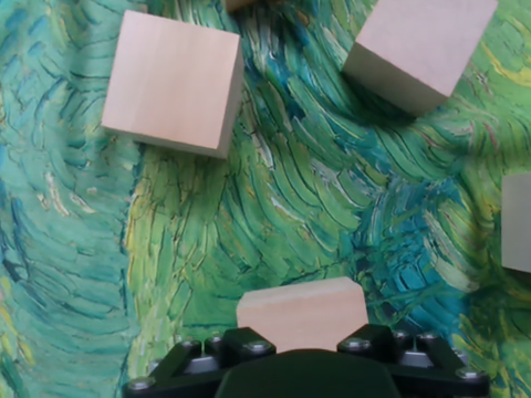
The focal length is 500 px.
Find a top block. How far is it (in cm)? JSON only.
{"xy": [173, 100], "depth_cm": 25.0}
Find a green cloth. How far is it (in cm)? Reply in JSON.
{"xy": [124, 233], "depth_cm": 30.1}
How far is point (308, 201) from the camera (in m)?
0.311
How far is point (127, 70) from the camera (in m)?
0.248
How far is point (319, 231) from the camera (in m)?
0.311
